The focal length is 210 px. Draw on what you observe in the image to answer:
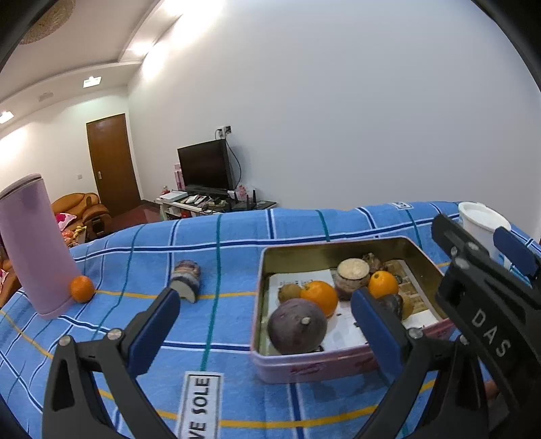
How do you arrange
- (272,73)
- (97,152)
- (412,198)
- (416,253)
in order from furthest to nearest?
(97,152) > (272,73) > (412,198) > (416,253)

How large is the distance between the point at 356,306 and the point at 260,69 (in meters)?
1.65

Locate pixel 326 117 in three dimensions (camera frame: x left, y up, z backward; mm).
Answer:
(-381, 695, -1086)

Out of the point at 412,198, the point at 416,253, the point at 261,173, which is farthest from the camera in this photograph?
the point at 261,173

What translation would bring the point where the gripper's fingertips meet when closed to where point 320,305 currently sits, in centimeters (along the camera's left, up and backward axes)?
(-5.4, -3.6, -5.2)

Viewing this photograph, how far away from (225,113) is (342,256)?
1754 millimetres

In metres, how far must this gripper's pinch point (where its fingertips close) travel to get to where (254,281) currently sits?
0.14

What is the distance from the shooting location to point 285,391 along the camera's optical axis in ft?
0.43

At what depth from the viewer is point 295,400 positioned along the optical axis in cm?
12.2

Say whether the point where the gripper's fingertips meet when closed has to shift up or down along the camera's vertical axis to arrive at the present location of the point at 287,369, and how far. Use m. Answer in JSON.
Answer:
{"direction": "down", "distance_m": 0.066}

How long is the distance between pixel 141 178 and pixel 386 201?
4.19m

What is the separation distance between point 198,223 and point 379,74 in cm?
120.6

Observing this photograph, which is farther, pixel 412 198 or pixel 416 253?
pixel 412 198

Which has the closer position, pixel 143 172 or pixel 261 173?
pixel 261 173

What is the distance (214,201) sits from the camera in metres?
1.64

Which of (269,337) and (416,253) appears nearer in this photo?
(269,337)

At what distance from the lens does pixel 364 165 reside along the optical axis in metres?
1.07

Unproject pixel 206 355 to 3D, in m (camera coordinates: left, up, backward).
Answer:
(0.056, -0.119, -0.166)

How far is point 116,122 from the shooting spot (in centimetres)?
301.0

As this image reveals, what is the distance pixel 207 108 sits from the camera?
5.538 feet

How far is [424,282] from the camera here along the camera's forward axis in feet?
0.63

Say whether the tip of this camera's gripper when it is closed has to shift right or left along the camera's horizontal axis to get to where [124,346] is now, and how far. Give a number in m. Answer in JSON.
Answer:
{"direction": "left", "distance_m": 0.053}

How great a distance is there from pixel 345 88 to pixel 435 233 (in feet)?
4.03

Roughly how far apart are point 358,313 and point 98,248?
1.412 ft

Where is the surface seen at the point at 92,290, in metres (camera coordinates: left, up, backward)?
(0.284, -0.098, -0.242)

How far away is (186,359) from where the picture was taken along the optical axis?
0.532 ft

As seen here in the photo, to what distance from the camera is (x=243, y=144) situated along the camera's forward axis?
1595 mm
